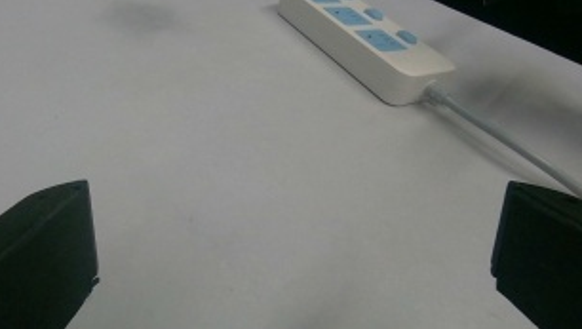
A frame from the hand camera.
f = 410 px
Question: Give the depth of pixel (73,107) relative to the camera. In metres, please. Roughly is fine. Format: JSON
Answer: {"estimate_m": 0.23}

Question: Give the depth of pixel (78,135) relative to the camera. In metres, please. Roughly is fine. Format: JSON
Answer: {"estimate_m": 0.21}

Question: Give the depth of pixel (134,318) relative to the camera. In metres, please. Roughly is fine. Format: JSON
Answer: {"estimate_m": 0.15}

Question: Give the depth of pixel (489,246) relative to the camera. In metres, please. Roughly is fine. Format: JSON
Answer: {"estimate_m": 0.24}

